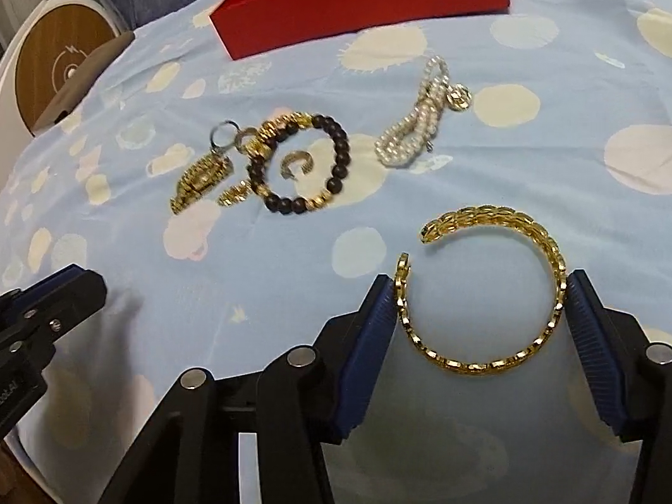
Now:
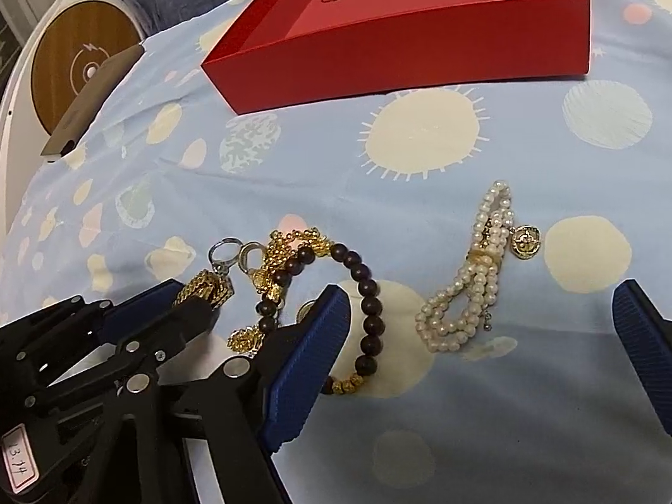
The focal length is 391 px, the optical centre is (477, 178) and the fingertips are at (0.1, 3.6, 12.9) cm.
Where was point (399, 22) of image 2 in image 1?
out of view
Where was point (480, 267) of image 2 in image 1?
[423, 107]
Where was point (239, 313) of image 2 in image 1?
[233, 179]
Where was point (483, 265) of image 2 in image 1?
[426, 105]
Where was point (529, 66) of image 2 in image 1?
[464, 3]
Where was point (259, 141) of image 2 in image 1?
[253, 71]
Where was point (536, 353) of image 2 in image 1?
[467, 163]
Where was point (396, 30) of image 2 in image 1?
out of view
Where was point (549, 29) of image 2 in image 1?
out of view
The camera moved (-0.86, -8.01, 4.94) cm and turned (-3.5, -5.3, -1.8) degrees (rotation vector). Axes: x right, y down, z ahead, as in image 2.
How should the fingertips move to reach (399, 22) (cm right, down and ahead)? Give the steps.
In image 1: out of view, so can't triangulate
Depth by eye ≈ 18.1 cm
Right of the camera ≈ -3.9 cm
Down from the camera ≈ -7.8 cm
From the fingertips = (right, down, depth) - fingertips = (-3.9, -7.8, 18.1) - (0.1, 3.6, 12.9) = (-4.0, -11.4, 5.2) cm
Between the fingers? no
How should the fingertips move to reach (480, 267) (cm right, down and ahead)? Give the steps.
In image 1: (423, 107)
Lens distortion: small
Without the rotation = (423, 107) rotated by (3.5, 5.3, 1.8) degrees = (462, 82)
Disparity in y = 82 - 267 = -185 px
Pixels from centre = 82 - 178 = -96 px
Depth = (focal length · move down - pixels from centre · move ahead) / disparity = (391 · (-8.01) - (-96) · 4.94) / (-185) = (-3131.91 - (-474.24)) / (-185) = -2657.67 / (-185) = 14.4 cm
Right of the camera = (x - centre x) · depth / focal length = (480 - 477) · 14.4 / 391 = 0.1 cm
Down from the camera = (y - centre y) · depth / focal length = (267 - 178) · 14.4 / 391 = 3.3 cm
From the fingertips = (right, down, depth) - fingertips = (0.1, 3.3, 14.4) - (0.1, 3.6, 12.9) = (0.0, -0.3, 1.5) cm
Between the fingers? no
